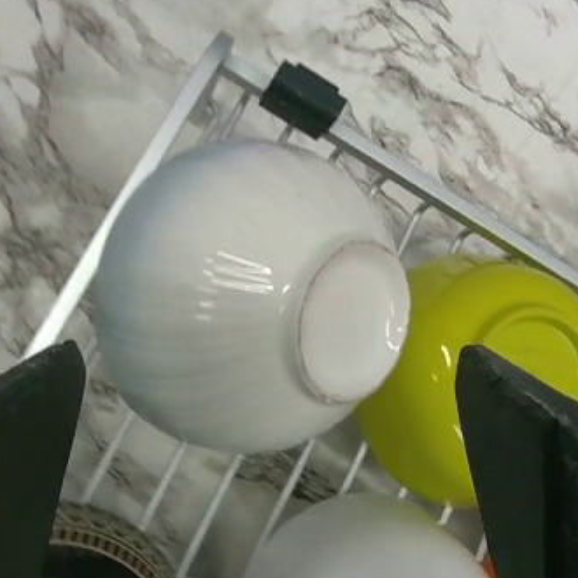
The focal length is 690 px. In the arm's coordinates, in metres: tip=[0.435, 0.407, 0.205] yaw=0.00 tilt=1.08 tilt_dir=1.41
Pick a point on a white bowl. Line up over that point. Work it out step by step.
White bowl: at (249, 286)
Where the gripper would land: (214, 375)
Error right in the picture ≈ 0.008 m
Error up in the picture ≈ 0.026 m
Picture right, in the arm's axes = (cos(yaw), sin(yaw)) = (cos(0.00), sin(0.00)) = (1.000, 0.000)
Picture up, in the arm's axes = (-sin(yaw), cos(yaw)) = (0.000, 1.000)
Move = error right · picture right + error up · picture up = 0.008 · (1.000, 0.000) + 0.026 · (0.000, 1.000) = (0.008, 0.026) m
New position = tip + move = (0.435, 0.407) + (0.008, 0.026) = (0.443, 0.433) m
Distance to move = √(0.008² + 0.026²) = 0.027 m
Already lined up (within 0.02 m)? 0.027 ≥ 0.02, so no
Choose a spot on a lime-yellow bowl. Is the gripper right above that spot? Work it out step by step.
Lime-yellow bowl: at (510, 307)
Where the gripper would land: (214, 375)
Error right in the picture ≈ 0.118 m
Error up in the picture ≈ 0.026 m
Picture right, in the arm's axes = (cos(yaw), sin(yaw)) = (cos(0.00), sin(0.00)) = (1.000, 0.000)
Picture up, in the arm's axes = (-sin(yaw), cos(yaw)) = (0.000, 1.000)
Move = error right · picture right + error up · picture up = 0.118 · (1.000, 0.000) + 0.026 · (0.000, 1.000) = (0.118, 0.026) m
New position = tip + move = (0.435, 0.407) + (0.118, 0.026) = (0.553, 0.433) m
Distance to move = √(0.118² + 0.026²) = 0.121 m
Lined up (within 0.02 m)? 0.121 ≥ 0.02, so no
